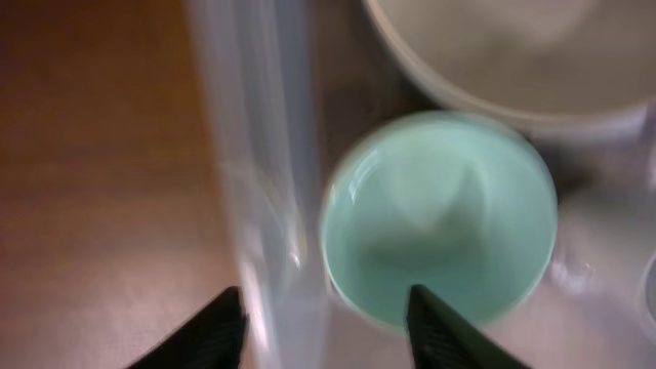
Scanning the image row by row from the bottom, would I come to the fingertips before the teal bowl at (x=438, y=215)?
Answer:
yes
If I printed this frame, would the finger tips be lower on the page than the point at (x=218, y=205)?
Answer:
yes
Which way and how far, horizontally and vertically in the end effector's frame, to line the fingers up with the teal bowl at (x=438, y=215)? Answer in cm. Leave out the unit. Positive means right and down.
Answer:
[7.2, 4.1]
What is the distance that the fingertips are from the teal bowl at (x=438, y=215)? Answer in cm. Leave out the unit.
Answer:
14.2
